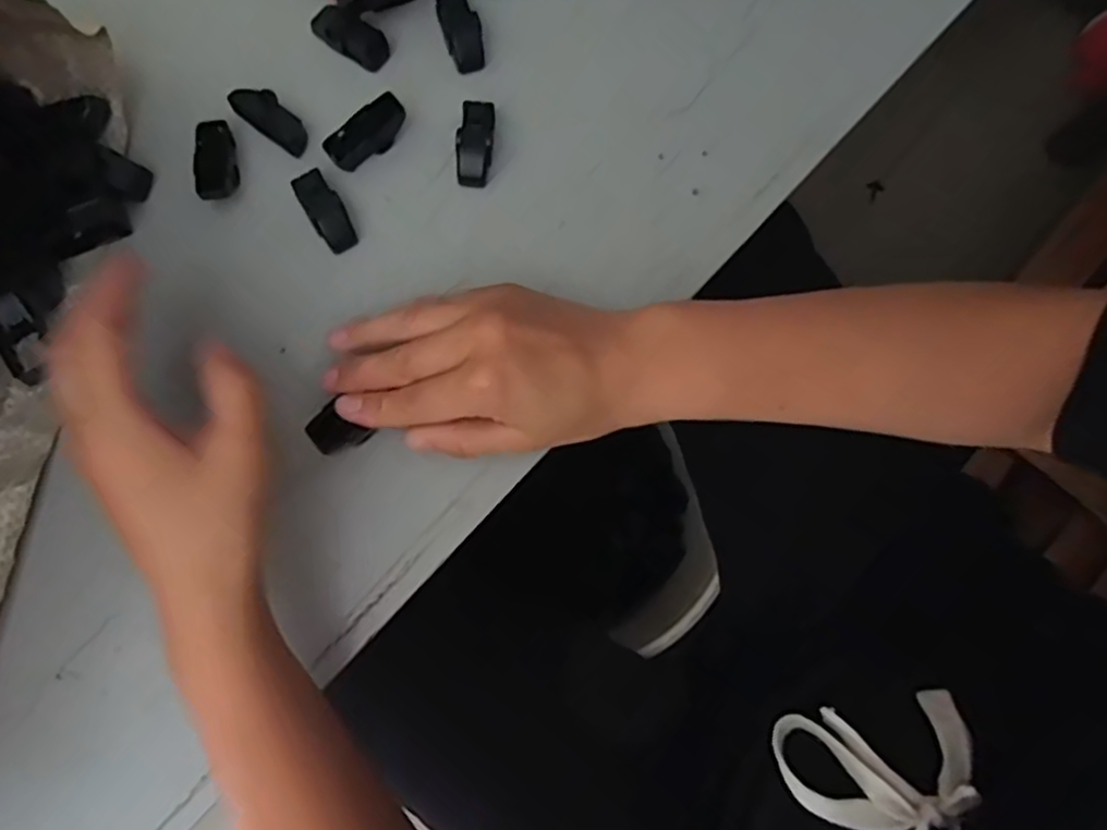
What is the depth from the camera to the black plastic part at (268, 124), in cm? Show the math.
Edge pixels: (232, 90), (306, 148)
True size across the view ≈ 5.1 cm
Size in the image = √((306 - 232)² + (148 - 90)²) = 94 px
Focal length ≈ 710 px
Distance = focal length · true size / size in the image = 710 · 5.1 / 94 = 38.5 cm
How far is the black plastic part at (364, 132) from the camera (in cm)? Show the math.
Edge pixels: (334, 162), (402, 105)
True size across the view ≈ 4.8 cm
Size in the image = √((402 - 334)² + (162 - 105)²) = 89 px
Distance = focal length · true size / size in the image = 710 · 4.8 / 89 = 38.3 cm
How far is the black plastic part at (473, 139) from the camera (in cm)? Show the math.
Edge pixels: (478, 101), (471, 187)
True size across the view ≈ 4.5 cm
Size in the image = √((478 - 471)² + (187 - 101)²) = 86 px
Distance = focal length · true size / size in the image = 710 · 4.5 / 86 = 37.2 cm
